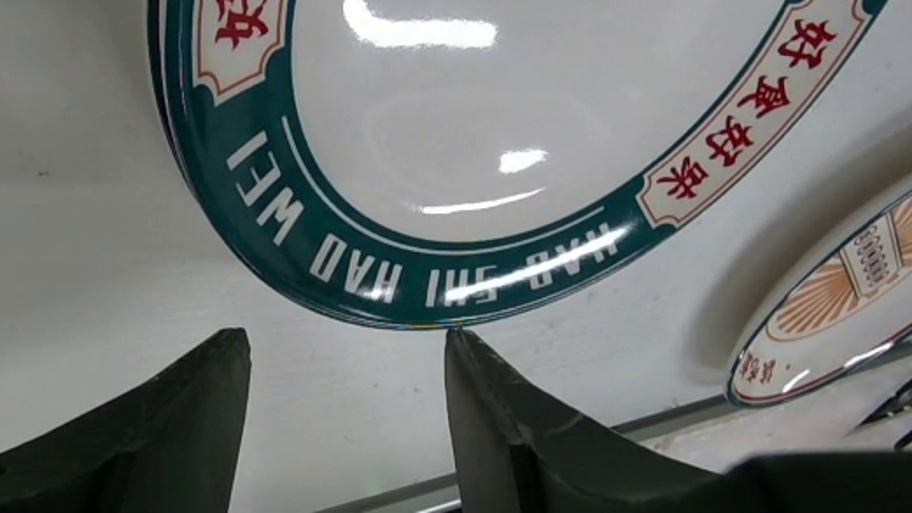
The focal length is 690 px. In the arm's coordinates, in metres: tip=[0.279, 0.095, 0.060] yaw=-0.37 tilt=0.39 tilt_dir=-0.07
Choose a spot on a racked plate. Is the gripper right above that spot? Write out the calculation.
Racked plate: at (848, 302)
Where the gripper would land: (310, 275)
Offset right in the picture ≈ 0.321 m
Offset up in the picture ≈ -0.173 m
Picture right, in the arm's axes = (cos(yaw), sin(yaw)) = (cos(-0.37), sin(-0.37)) = (0.932, -0.362)
Picture up, in the arm's axes = (-sin(yaw), cos(yaw)) = (0.362, 0.932)
Move = offset right · picture right + offset up · picture up = 0.321 · (0.932, -0.362) + (-0.173) · (0.362, 0.932) = (0.237, -0.277) m
Target = tip + move = (0.279, 0.095) + (0.237, -0.277) = (0.516, -0.182) m
Length of the move = √(0.237² + (-0.277)²) = 0.365 m
Lined up (within 0.02 m)? 0.365 ≥ 0.02, so no
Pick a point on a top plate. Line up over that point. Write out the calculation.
Top plate: at (459, 70)
Where the gripper would land: (310, 275)
Offset right in the picture ≈ 0.045 m
Offset up in the picture ≈ 0.037 m
Picture right, in the arm's axes = (cos(yaw), sin(yaw)) = (cos(-0.37), sin(-0.37)) = (0.932, -0.362)
Picture up, in the arm's axes = (-sin(yaw), cos(yaw)) = (0.362, 0.932)
Move = offset right · picture right + offset up · picture up = 0.045 · (0.932, -0.362) + 0.037 · (0.362, 0.932) = (0.055, 0.018) m
Target = tip + move = (0.279, 0.095) + (0.055, 0.018) = (0.334, 0.113) m
Length of the move = √(0.055² + 0.018²) = 0.058 m
Lined up already (within 0.02 m)? 0.058 ≥ 0.02, so no
